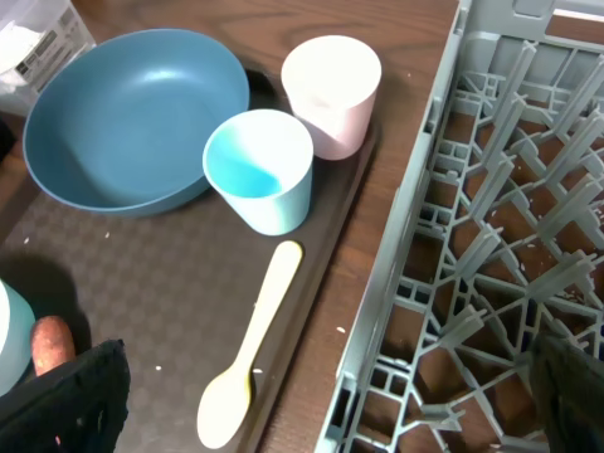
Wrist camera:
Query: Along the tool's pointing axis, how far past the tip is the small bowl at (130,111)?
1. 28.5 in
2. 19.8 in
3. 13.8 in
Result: 3
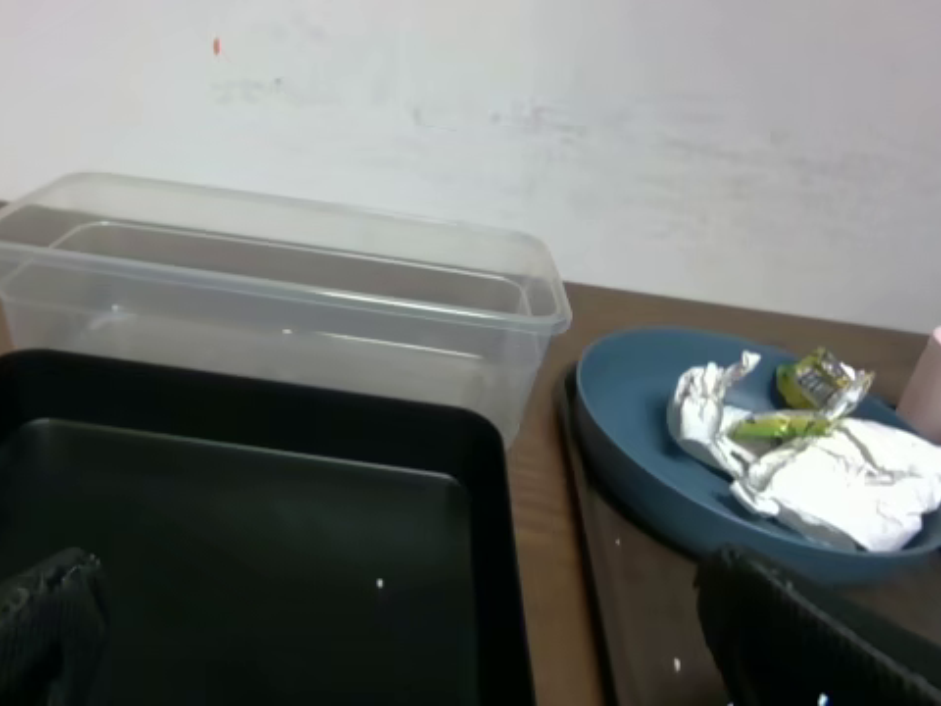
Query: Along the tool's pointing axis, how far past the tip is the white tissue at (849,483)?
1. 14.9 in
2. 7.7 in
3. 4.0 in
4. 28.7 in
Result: 2
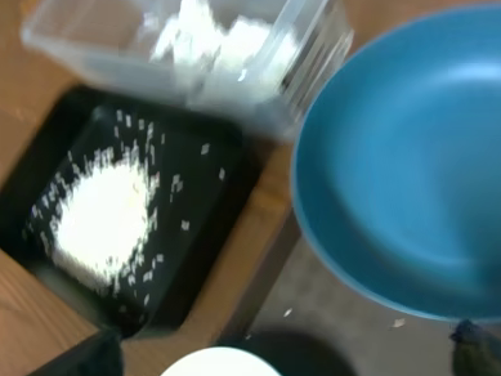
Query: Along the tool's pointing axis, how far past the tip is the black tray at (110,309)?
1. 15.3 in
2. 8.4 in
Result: 2
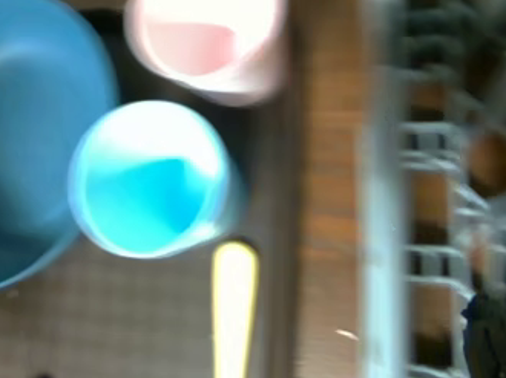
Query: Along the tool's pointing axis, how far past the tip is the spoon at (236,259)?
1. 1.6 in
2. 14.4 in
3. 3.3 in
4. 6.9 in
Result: 4
